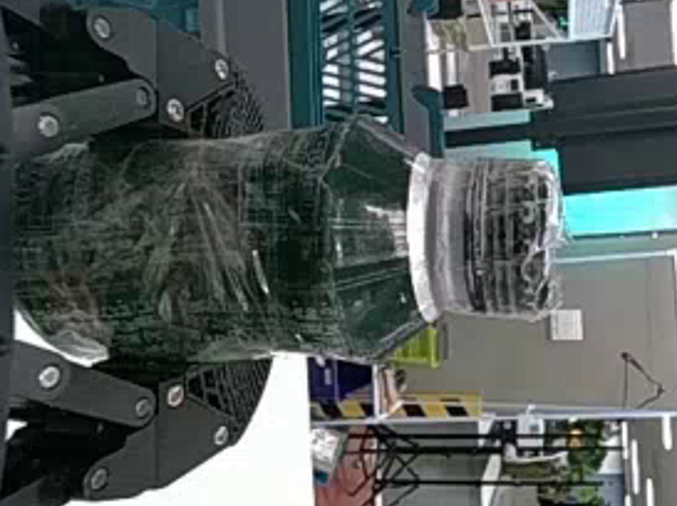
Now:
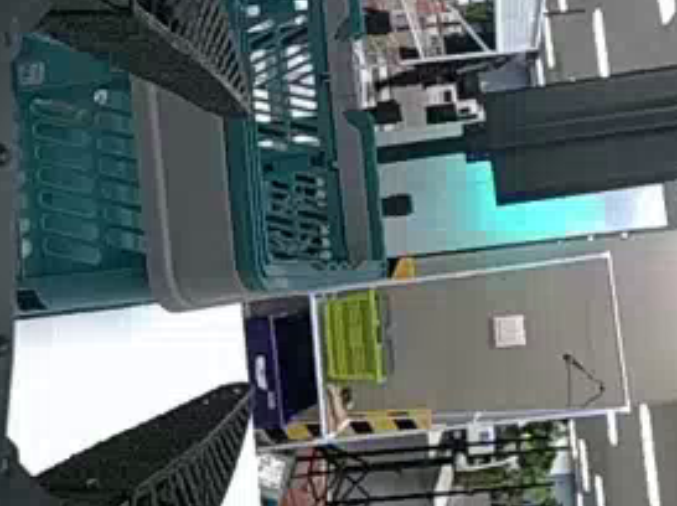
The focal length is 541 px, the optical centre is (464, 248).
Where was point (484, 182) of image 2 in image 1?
[549, 171]
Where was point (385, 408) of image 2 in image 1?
[437, 392]
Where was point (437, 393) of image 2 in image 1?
[490, 383]
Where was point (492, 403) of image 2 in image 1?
[545, 396]
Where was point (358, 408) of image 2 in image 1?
[411, 390]
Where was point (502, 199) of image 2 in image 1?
[567, 189]
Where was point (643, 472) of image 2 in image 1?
out of view
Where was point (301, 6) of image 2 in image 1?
out of view
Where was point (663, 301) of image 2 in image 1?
out of view
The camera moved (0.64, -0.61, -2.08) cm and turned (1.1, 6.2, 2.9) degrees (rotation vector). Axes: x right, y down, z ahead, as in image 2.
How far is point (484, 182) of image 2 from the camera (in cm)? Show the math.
In image 1: (549, 171)
Lens distortion: small
Corrected for the turn = (549, 171) rotated by (-1.1, -6.2, -2.9) degrees = (486, 180)
Shift in x = 486 - 484 = 2 px, too small to triangulate
Depth by eye: about 231.7 cm
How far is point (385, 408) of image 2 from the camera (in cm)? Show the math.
In image 1: (437, 392)
Lens distortion: small
Corrected for the turn = (437, 392) rotated by (-1.1, -6.2, -2.9) degrees = (385, 407)
Shift in y = 407 - 408 = -1 px, too small to triangulate
Depth by eye: about 226.3 cm
